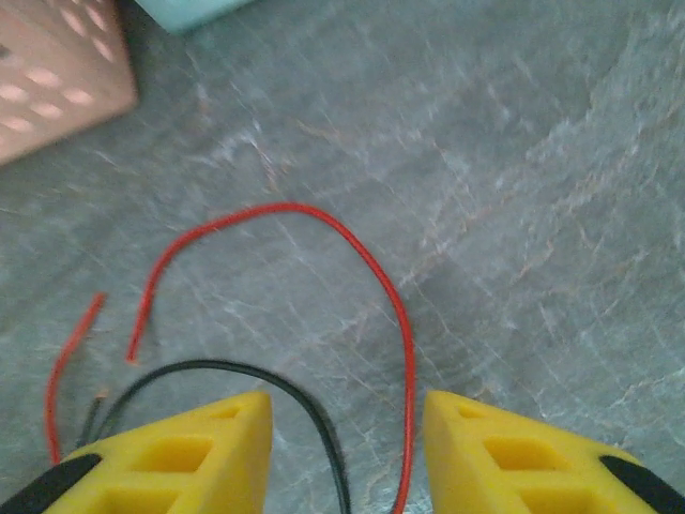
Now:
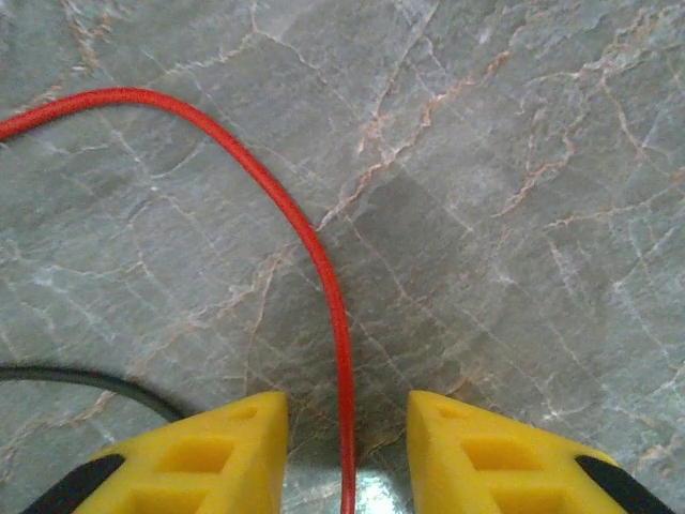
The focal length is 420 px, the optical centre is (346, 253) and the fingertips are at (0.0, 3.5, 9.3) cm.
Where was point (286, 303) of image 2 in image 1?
[374, 332]
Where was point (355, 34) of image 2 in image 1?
[424, 179]
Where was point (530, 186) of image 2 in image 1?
[526, 270]
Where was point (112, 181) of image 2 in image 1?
[278, 254]
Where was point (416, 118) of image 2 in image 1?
[458, 227]
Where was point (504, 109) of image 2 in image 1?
[511, 224]
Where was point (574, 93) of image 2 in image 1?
[553, 217]
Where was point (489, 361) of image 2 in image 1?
[501, 377]
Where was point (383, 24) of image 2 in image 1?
[440, 174]
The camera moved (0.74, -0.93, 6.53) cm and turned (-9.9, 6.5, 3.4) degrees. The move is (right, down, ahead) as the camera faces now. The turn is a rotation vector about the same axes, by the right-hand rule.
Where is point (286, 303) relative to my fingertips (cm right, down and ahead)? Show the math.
Same point in image 1: (374, 332)
Lens distortion: small
Corrected for the turn = (374, 332) rotated by (9.9, -6.5, -3.4) degrees = (329, 258)
Shift in y = 258 - 303 = -45 px
Pixels from centre = 258 - 253 = 5 px
Depth = (focal length * move down - pixels from centre * move ahead) / shift = (420 * (-0.93) - 5 * 6.53) / (-45) = (-390.6 - 32.65) / (-45) = -423.25 / (-45) = 9.4 cm
Right of the camera = (x - centre x) * depth / focal length = (286 - 346) * 9.4 / 420 = -1.3 cm
Down from the camera = (y - centre y) * depth / focal length = (303 - 253) * 9.4 / 420 = 1.1 cm
Offset = (right, down, depth) - fingertips = (-1.3, 1.1, 9.4) - (0.0, 3.5, 9.3) = (-1.3, -2.4, 0.1) cm
Between the fingers? no
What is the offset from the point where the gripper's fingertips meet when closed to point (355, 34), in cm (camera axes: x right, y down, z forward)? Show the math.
Same point in image 1: (424, 179)
Lens distortion: small
Corrected for the turn = (424, 179) rotated by (9.9, -6.5, -3.4) degrees = (371, 99)
Shift in y = 99 - 34 = 65 px
Pixels from centre = 99 - 253 = -154 px
Depth = (focal length * move down - pixels from centre * move ahead) / shift = (420 * (-0.93) - (-154) * 6.53) / 65 = (-390.6 - (-1005.62)) / 65 = 615.02 / 65 = 9.5 cm
Right of the camera = (x - centre x) * depth / focal length = (355 - 346) * 9.5 / 420 = 0.2 cm
Down from the camera = (y - centre y) * depth / focal length = (34 - 253) * 9.5 / 420 = -5.0 cm
Offset = (right, down, depth) - fingertips = (0.2, -5.0, 9.5) - (0.0, 3.5, 9.3) = (0.2, -8.5, 0.2) cm
Between the fingers? no
